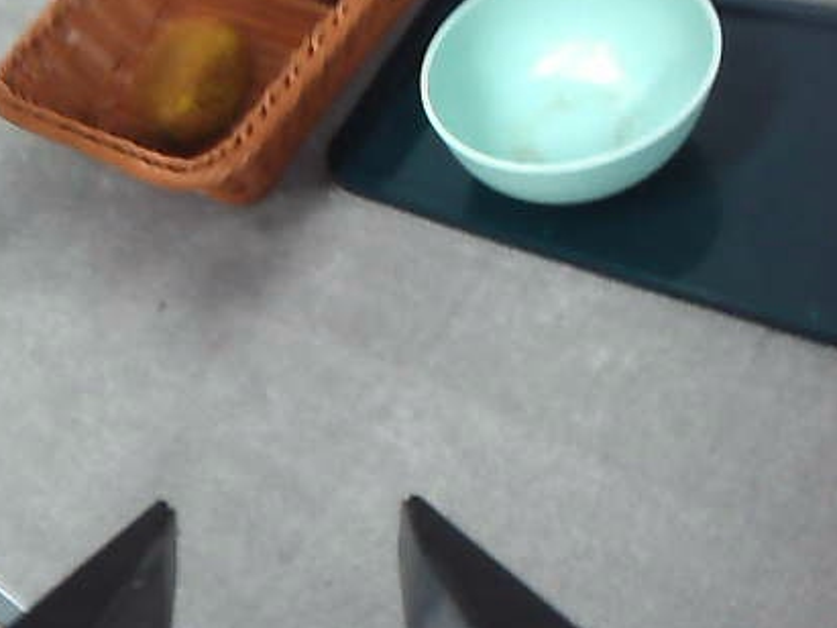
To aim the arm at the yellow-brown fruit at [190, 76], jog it 4.9 cm left and 1.1 cm up.
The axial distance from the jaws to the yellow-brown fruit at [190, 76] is 39.0 cm.
